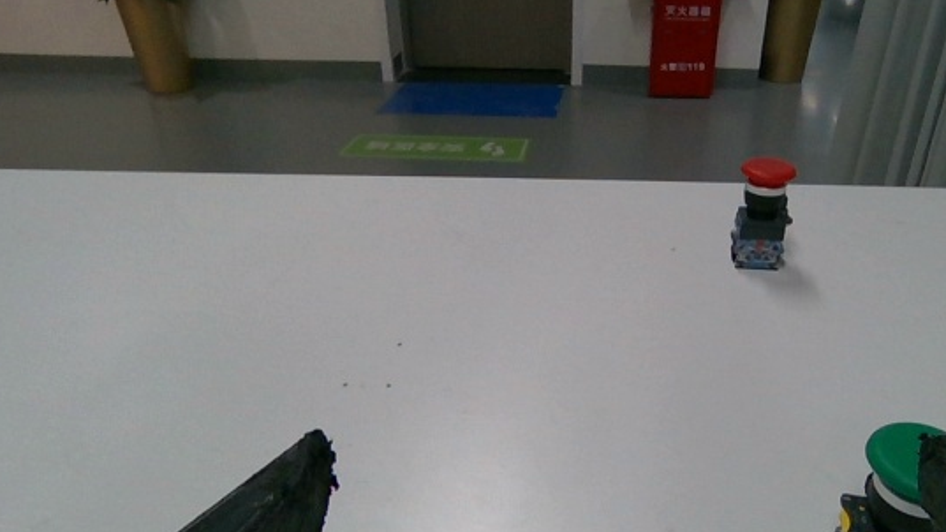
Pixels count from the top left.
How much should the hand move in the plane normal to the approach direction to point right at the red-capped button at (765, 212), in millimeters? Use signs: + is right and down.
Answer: 137, 125
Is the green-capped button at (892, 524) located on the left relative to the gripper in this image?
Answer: No
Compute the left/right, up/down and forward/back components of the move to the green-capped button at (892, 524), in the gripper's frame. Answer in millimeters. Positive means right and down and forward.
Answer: 111, 123, 98
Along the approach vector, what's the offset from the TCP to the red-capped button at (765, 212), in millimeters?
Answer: 380
